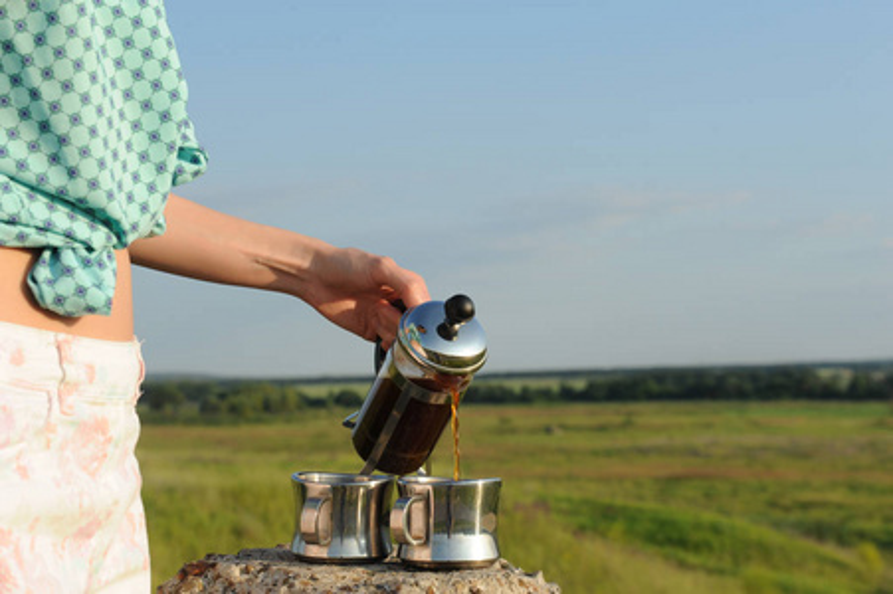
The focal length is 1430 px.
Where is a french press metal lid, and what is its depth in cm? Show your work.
Pixel: (444, 335)
Edge pixels: (400, 319), (486, 351)
Size in the image = sqrt((486 - 400)**2 + (351 - 319)**2) = 92 px
Actual size ~ 8.1 cm
Distance from the camera = focal length * actual size / size in the image = 1430 * 8.1 / 92 = 125.9 cm
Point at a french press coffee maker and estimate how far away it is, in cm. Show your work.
Pixel: (418, 385)
Edge pixels: (369, 474), (466, 297)
Size in the image = sqrt((466 - 369)**2 + (474 - 297)**2) = 202 px
Actual size ~ 18.6 cm
Distance from the camera = focal length * actual size / size in the image = 1430 * 18.6 / 202 = 131.7 cm
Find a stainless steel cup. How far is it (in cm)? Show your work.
Pixel: (446, 521)
Edge pixels: (391, 519), (496, 523)
Size in the image = sqrt((496 - 391)**2 + (523 - 519)**2) = 105 px
Actual size ~ 9.3 cm
Distance from the camera = focal length * actual size / size in the image = 1430 * 9.3 / 105 = 126.7 cm
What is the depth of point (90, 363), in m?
1.050
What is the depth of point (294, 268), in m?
1.341
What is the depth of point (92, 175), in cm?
103.6
